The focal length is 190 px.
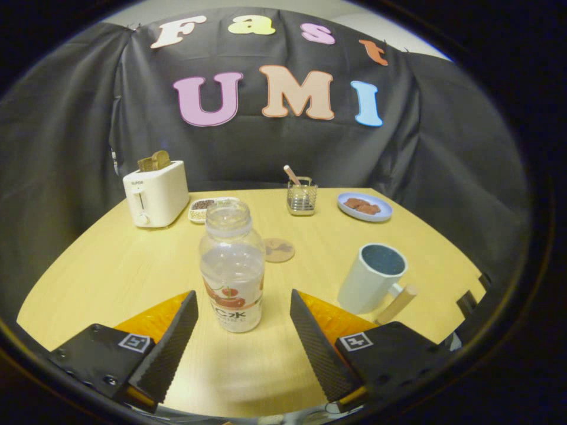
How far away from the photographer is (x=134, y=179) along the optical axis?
1.127 ft

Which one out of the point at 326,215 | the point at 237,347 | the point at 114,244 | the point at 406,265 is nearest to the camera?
the point at 237,347

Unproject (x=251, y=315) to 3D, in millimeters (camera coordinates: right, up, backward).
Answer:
(-31, -132, -186)

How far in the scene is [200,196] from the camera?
2.135 ft

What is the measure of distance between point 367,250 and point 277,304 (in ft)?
0.532

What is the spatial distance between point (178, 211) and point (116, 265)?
253 millimetres

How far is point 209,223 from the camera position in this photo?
0.136 metres

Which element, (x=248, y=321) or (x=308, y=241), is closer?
(x=248, y=321)

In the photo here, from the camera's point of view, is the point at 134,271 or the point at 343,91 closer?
the point at 134,271

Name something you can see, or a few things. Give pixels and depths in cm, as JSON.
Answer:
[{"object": "square coded marker", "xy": [134, 342], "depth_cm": 4.7}, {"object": "toaster", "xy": [156, 193], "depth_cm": 37.4}, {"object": "bottle", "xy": [232, 265], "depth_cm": 14.3}]

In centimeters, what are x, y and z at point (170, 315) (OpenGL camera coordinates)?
(-6.6, -7.3, -8.7)

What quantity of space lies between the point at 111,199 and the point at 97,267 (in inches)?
22.13

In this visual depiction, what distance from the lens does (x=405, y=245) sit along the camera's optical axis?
0.435 meters

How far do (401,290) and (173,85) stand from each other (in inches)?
39.94

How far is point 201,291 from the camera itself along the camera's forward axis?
25.9 centimetres

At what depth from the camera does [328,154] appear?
2.807 feet

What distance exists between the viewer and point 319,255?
1.241ft

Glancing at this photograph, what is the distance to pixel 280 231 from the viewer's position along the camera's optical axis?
45.3cm
